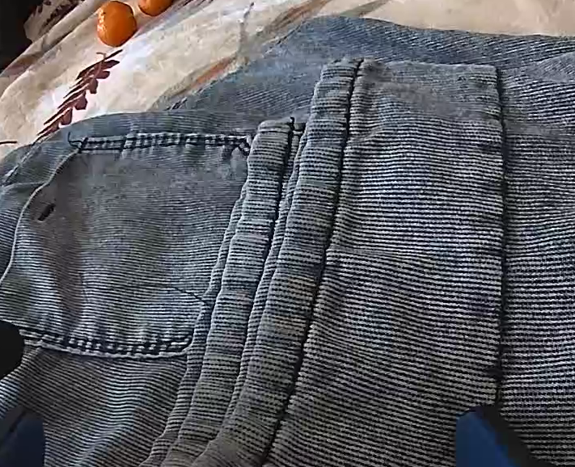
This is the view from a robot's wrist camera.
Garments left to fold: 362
Operator: For this image, determine the depth of the point at (422, 182). Use cm. Answer in a sentence.
Robot: The point at (422, 182) appears at a camera distance of 14.0 centimeters.
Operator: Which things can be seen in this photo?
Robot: A blue-grey striped garment, two orange round fruits, a patterned cream cloth and blue gripper tips are in view.
Operator: I wonder if the point at (208, 61) is further away from the camera than the point at (78, 88). (Y/N)
Robot: N
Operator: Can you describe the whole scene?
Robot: A blue-grey garment with a finely striped texture, thick seams and dark stitching fills most of the view. Behind it is a cream cloth with a reddish leaf-like pattern, where orange fruits rest at the top left. Blue tips of a gripper show at the bottom corners.
Operator: How far is the point at (251, 2) from me, looking through this camera in cm? Answer in a sentence.
Robot: The camera is separated from the point at (251, 2) by 34.4 centimeters.
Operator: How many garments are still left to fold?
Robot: There are 362 garments left to fold.
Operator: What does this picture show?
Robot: It shows a close view of a faded blue-grey garment with fine stripes and dark stitching, lying on a patterned cloth.
